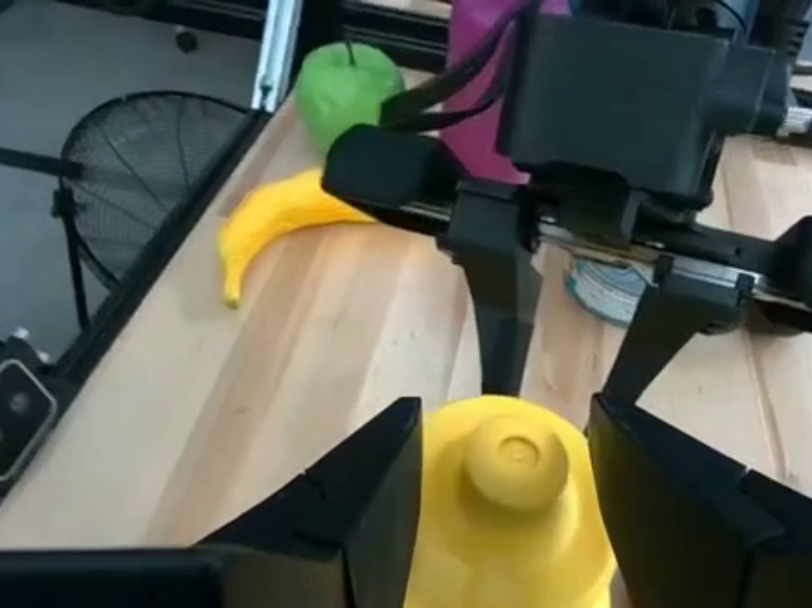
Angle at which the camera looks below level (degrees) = 49
